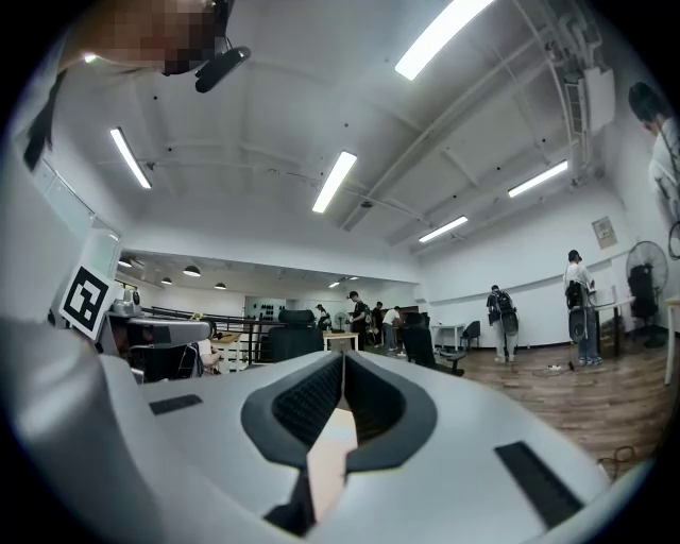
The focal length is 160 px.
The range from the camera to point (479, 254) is 3.3 meters.
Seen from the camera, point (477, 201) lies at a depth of 2.6 meters.
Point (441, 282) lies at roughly 4.3 meters from the camera.
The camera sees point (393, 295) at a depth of 5.9 meters.
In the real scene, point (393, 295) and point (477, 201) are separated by 4.1 meters, point to point.
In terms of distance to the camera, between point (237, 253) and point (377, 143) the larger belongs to point (237, 253).
